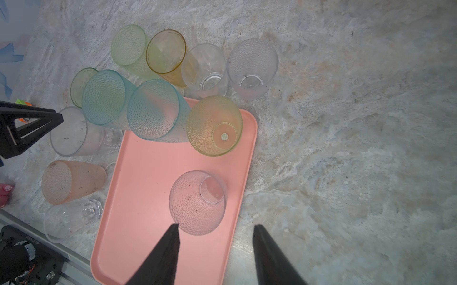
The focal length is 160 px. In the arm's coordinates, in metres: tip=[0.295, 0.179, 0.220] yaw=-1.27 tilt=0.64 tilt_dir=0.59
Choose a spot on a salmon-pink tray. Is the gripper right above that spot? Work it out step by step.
Salmon-pink tray: at (137, 219)
Spot straight below the gripper: (238, 188)
Gap right in the picture: about -0.209 m
Gap up in the picture: about -0.061 m
Picture right, in the arm's axes = (cos(yaw), sin(yaw)) = (cos(-1.27), sin(-1.27)) = (0.296, -0.955)
Picture up, in the arm's axes = (-sin(yaw), cos(yaw)) = (0.955, 0.296)
Move = gap right * picture right + gap up * picture up = -0.209 * (0.296, -0.955) + (-0.061) * (0.955, 0.296) = (-0.120, 0.182) m
Target = tip + move = (0.295, 0.179) + (-0.120, 0.182) = (0.175, 0.361) m
Distance to move = sqrt((-0.120)^2 + 0.182^2) = 0.218 m
Lined up (within 0.02 m)? 0.218 >= 0.02, so no
